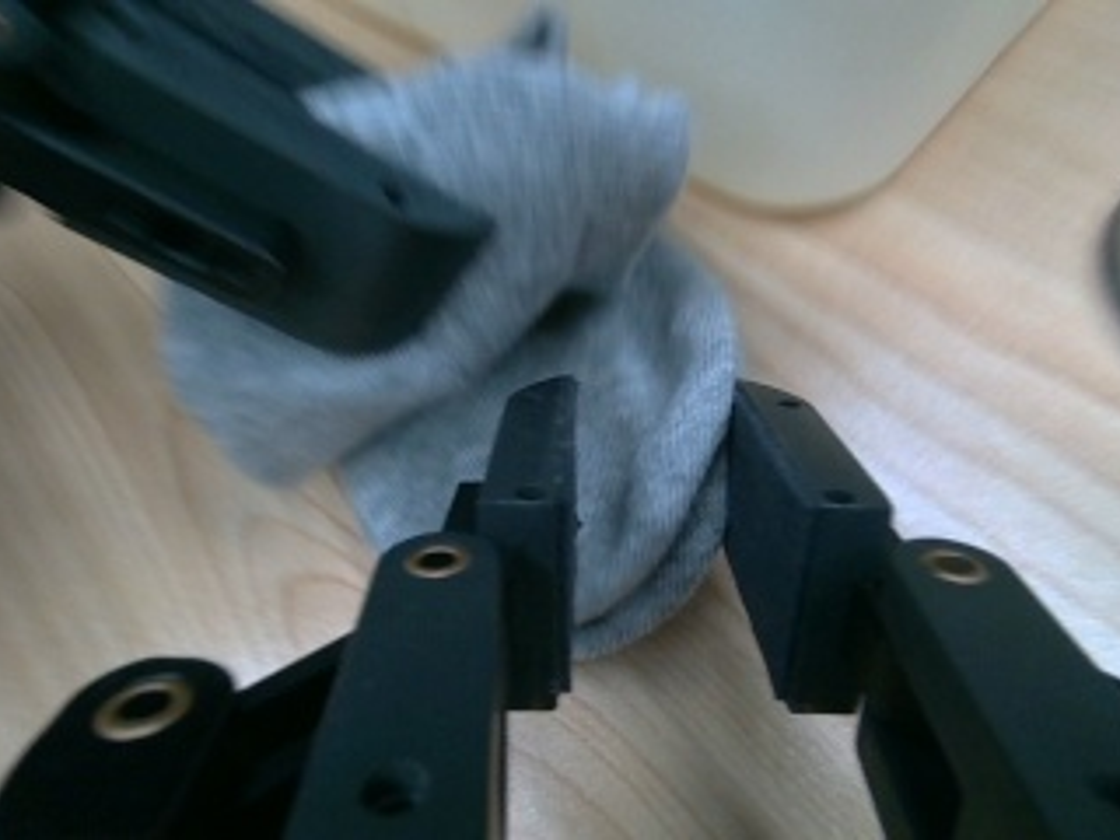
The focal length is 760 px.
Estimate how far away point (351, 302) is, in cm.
8.1
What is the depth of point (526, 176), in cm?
8.3
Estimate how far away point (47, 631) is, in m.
0.13
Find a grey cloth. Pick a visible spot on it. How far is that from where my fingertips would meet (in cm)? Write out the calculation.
Where the fingertips would meet: at (650, 464), depth ~ 11.2 cm
Grey cloth: at (582, 302), depth ~ 11.9 cm
Ahead = object depth - fingertip depth = 11.9 - 11.2 = 0.7 cm
Right of the fingertips ~ -1.0 cm
Down from the fingertips ~ -2.5 cm
Distance = sqrt(ahead**2 + right**2 + down**2) = sqrt(0.7**2 + (-1.0)**2 + (-2.5)**2) = 2.8 cm
